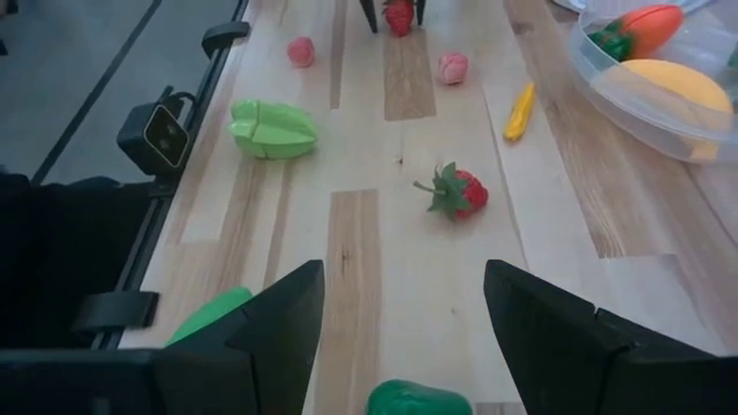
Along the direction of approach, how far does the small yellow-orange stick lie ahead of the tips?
21.6 cm
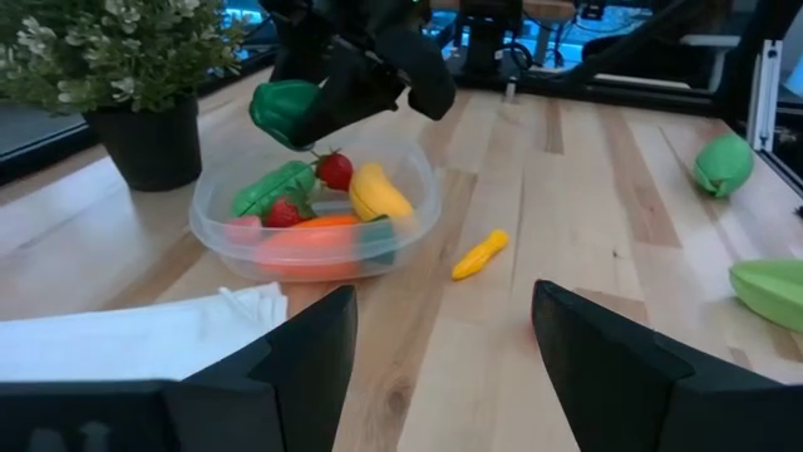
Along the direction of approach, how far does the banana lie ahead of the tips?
20.5 cm
